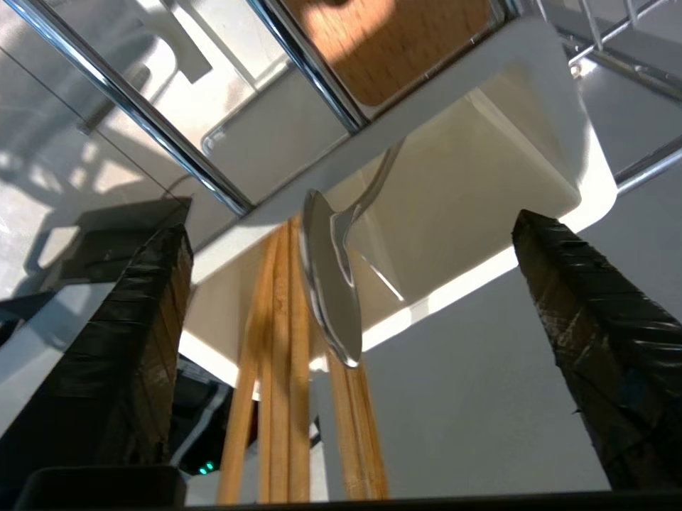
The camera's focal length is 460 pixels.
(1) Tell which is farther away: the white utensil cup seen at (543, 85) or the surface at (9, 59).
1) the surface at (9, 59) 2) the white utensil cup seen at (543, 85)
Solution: 1
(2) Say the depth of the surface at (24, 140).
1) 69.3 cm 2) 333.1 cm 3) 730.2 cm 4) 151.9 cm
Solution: 1
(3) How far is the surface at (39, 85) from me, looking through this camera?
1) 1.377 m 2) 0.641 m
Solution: 2
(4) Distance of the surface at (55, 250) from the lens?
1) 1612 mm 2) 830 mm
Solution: 2
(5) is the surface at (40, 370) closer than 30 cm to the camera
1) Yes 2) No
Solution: 2
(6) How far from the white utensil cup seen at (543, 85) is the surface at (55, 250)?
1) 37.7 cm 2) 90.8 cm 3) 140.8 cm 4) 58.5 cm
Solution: 2
